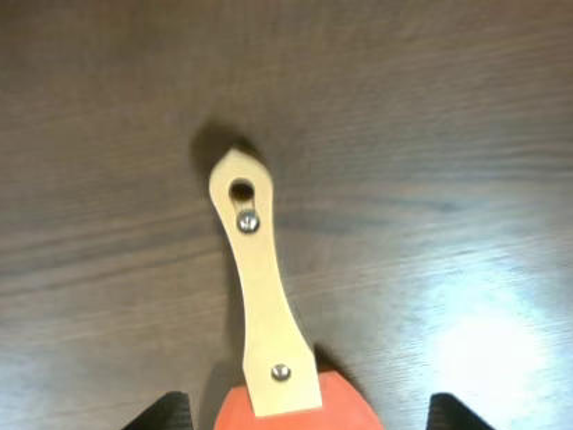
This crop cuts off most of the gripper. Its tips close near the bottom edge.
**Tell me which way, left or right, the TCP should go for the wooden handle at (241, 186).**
left

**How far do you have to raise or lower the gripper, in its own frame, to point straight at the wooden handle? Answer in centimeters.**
up by 1.8

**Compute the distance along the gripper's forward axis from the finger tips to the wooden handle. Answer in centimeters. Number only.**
10.6

